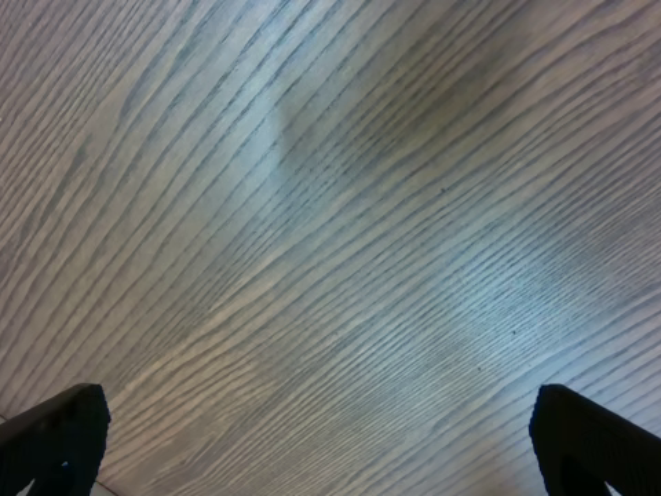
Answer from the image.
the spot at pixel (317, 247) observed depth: 26 cm.
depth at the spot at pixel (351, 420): 32 cm.
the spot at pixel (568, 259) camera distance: 26 cm.
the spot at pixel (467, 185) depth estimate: 24 cm.
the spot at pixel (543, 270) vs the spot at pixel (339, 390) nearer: The spot at pixel (543, 270).
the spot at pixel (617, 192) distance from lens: 24 cm.
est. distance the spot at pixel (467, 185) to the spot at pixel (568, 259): 8 cm.
